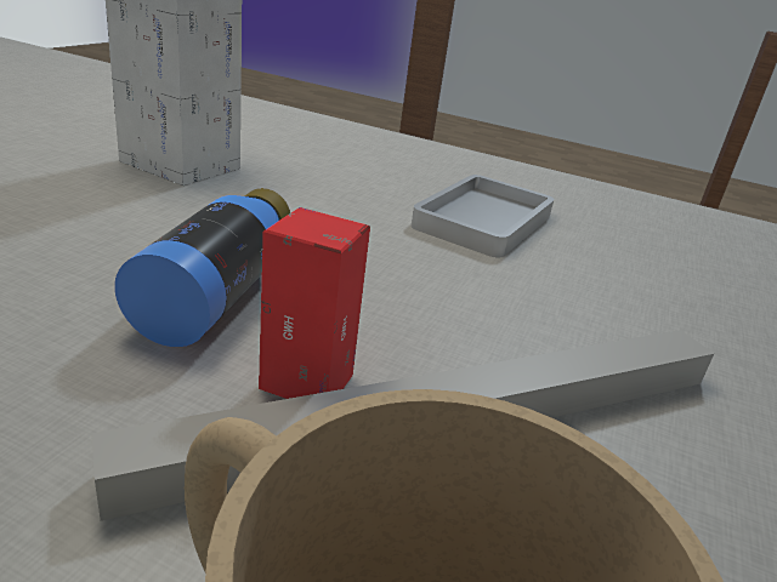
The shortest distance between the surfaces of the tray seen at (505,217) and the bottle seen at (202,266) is 9.5 centimetres.
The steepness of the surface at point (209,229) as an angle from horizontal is 12°.
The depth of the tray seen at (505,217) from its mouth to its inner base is 1.0 centimetres.
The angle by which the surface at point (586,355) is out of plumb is 90°.
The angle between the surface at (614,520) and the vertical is 0°.
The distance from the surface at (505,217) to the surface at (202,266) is 25.0 centimetres.
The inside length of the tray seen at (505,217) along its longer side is 9.5 centimetres.
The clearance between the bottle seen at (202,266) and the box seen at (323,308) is 2.9 centimetres.
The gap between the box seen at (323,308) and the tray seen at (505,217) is 16.1 centimetres.
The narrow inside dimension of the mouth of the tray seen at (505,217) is 5.9 centimetres.
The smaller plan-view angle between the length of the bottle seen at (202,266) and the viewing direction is 10°.
